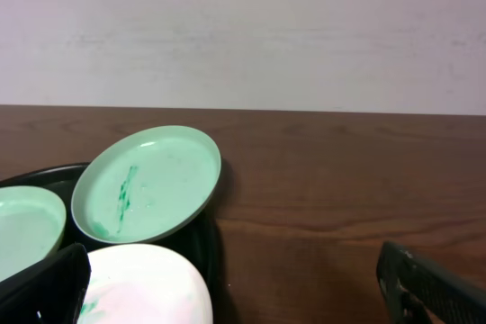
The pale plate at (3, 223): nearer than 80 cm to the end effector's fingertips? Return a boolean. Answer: True
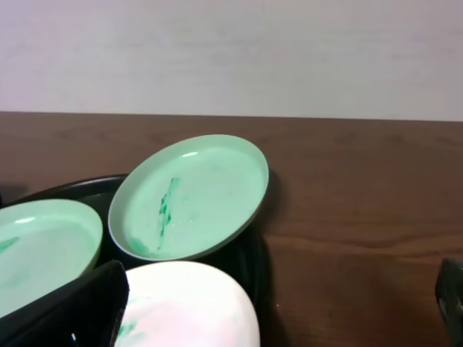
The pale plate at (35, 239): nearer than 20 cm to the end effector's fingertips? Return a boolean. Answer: False
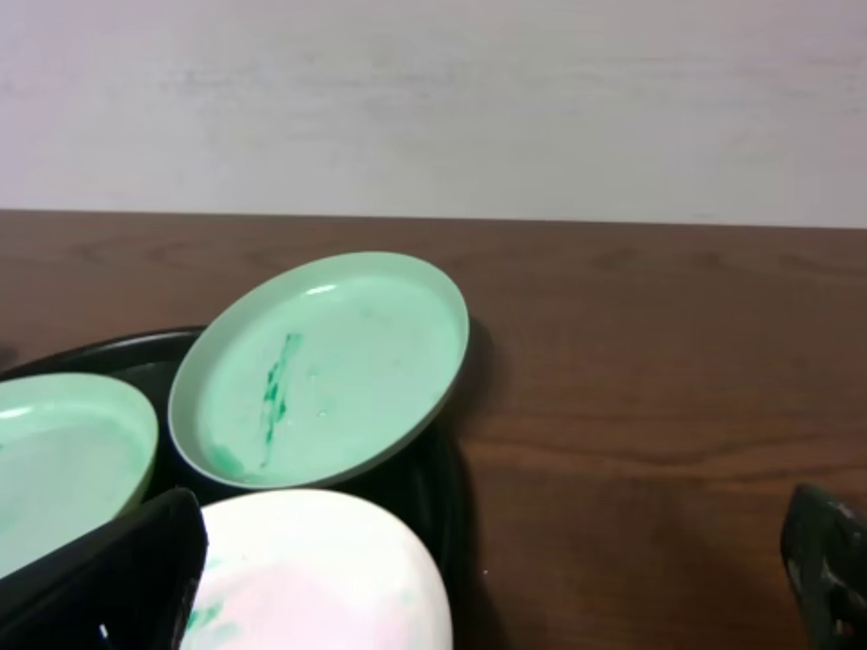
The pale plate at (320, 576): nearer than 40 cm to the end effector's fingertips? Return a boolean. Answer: True
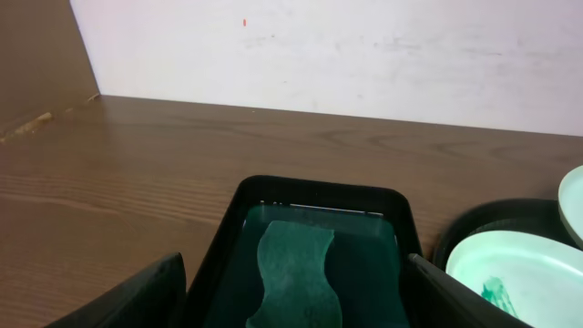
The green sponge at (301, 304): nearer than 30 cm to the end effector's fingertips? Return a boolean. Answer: True
